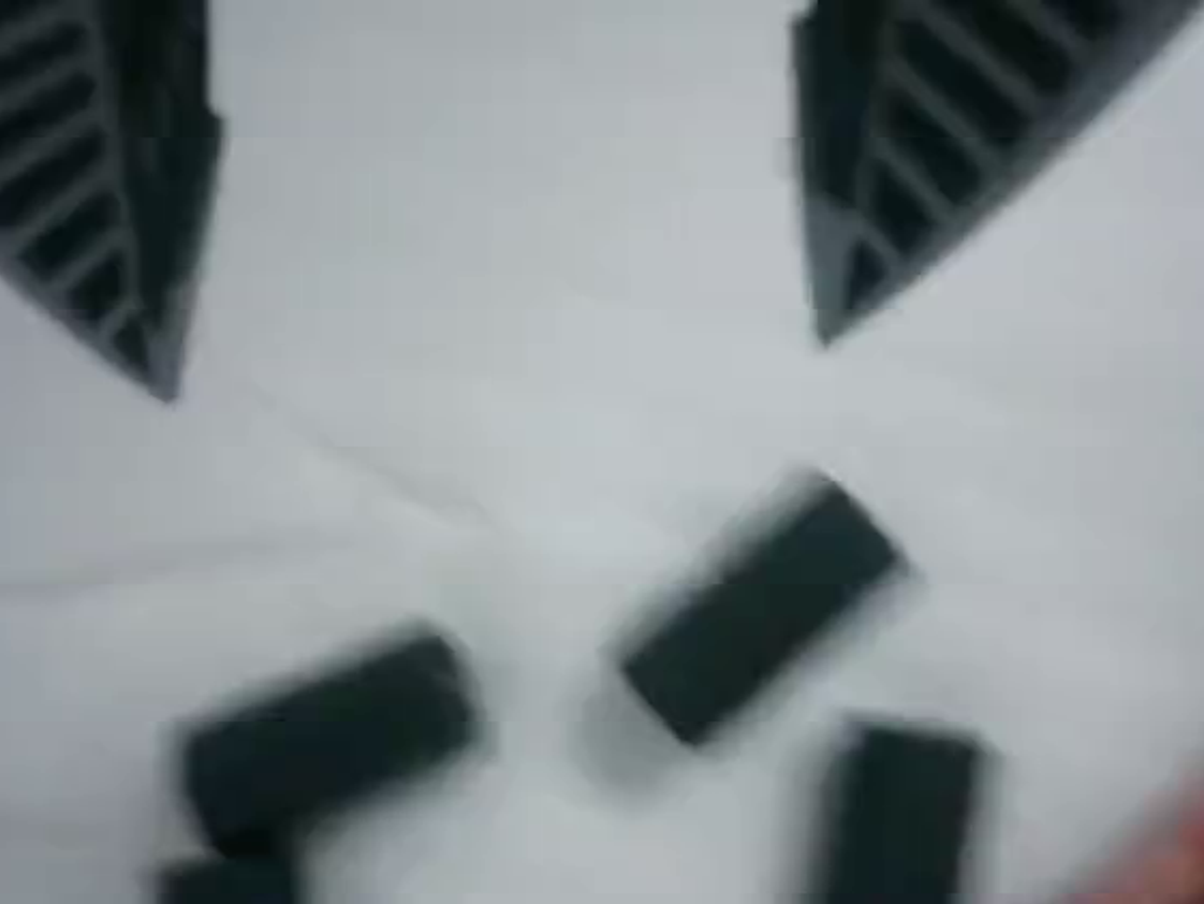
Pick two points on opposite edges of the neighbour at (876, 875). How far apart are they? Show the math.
Actual span ≈ 3.0 cm
Edge pixels: (815, 868), (960, 886)
Apparent span = sqrt((960 - 815)^2 + (886 - 868)^2) = 146 px
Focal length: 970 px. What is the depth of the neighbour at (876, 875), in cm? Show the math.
Distance = focal length * actual span / apparent span = 970 * 3.0 / 146 = 19.9 cm
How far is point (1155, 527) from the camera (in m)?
0.231
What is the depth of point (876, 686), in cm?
24.2
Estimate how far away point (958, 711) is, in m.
0.239
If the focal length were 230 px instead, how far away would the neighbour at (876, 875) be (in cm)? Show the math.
Distance = focal length * actual span / apparent span = 230 * 3.0 / 146 = 4.7 cm
